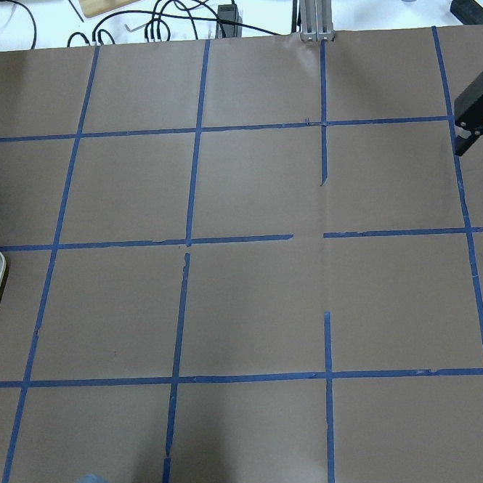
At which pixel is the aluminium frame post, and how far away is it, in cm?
(315, 5), 98.8 cm
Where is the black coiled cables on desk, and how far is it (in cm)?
(220, 9), 121.5 cm
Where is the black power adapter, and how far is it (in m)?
(464, 9), 1.162 m
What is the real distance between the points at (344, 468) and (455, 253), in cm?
38.6
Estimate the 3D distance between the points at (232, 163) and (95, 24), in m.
0.572
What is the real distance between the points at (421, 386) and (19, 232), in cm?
75.3
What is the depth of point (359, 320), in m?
0.819
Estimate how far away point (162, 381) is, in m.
0.797
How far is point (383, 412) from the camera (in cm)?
75.8
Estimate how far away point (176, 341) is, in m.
0.822
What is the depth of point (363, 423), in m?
0.753
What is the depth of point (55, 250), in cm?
90.1
